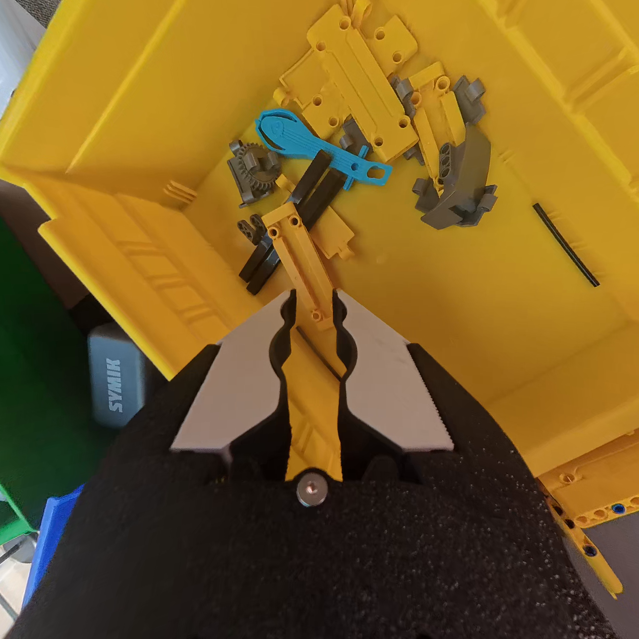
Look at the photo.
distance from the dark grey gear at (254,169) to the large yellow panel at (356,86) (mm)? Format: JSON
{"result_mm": 76}
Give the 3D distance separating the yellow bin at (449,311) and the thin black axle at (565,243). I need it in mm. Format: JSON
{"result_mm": 76}
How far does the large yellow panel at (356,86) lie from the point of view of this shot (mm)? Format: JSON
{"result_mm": 157}
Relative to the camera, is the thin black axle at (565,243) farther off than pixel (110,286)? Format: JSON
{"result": true}
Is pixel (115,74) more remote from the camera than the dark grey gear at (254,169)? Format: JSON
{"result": false}
